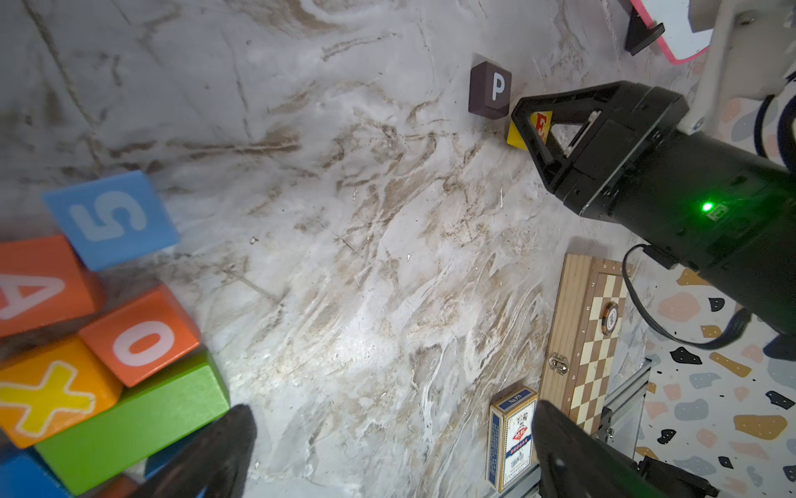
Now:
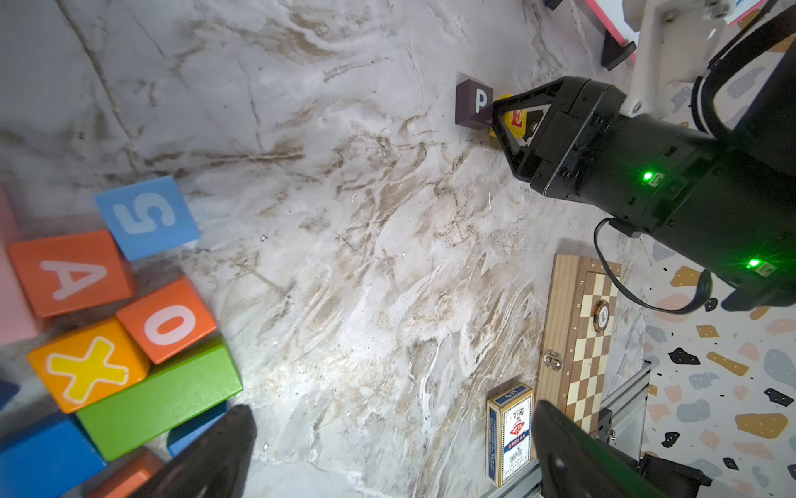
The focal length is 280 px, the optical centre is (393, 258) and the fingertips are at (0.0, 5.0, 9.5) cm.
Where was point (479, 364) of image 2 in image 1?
[484, 369]
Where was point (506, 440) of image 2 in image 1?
[508, 446]
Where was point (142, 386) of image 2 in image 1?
[113, 412]
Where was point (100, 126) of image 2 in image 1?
[53, 109]
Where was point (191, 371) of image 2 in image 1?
[170, 392]
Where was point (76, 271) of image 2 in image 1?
[25, 286]
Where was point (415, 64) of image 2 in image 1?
[427, 42]
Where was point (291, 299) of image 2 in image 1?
[285, 307]
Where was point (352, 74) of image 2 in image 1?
[355, 51]
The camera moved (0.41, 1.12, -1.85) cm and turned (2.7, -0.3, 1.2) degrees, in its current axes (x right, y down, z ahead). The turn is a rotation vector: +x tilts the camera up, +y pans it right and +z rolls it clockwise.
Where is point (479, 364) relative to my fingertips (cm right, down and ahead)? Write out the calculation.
Match in image 1: (484, 369)
Lens distortion: small
With the camera's turn undone = (484, 369) rotated by (-2.7, 0.3, -1.2) degrees = (490, 383)
Parallax in y = 383 - 364 = 19 px
Pixels from centre = 383 - 258 = 125 px
Depth = (focal length × move down - pixels from centre × move ahead) / parallax = (280 × 1.12 - 125 × (-1.85)) / 19 = (313.6 - (-231.25)) / 19 = 544.85 / 19 = 28.7 cm
Right of the camera ≈ 8.9 cm
Down from the camera ≈ 10.2 cm
From the fingertips = (right, down, depth) - fingertips = (8.9, 10.2, 28.7) - (0.0, 5.0, 9.5) = (8.9, 5.2, 19.2) cm
If I closed now, would that point be between the fingertips? no
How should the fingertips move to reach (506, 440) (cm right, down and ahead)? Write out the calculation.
Match in image 1: (508, 446)
Lens distortion: small
With the camera's turn undone = (508, 446) rotated by (-2.7, 0.3, -1.2) degrees = (518, 464)
Parallax in y = 464 - 440 = 24 px
Pixels from centre = 464 - 258 = 206 px
Depth = (focal length × move down - pixels from centre × move ahead) / parallax = (280 × 1.12 - 206 × (-1.85)) / 24 = (313.6 - (-381.1)) / 24 = 694.7 / 24 = 28.9 cm
Right of the camera ≈ 11.8 cm
Down from the camera ≈ 17.5 cm
From the fingertips = (right, down, depth) - fingertips = (11.8, 17.5, 28.9) - (0.0, 5.0, 9.5) = (11.8, 12.5, 19.4) cm
If I closed now, would that point be between the fingertips? no
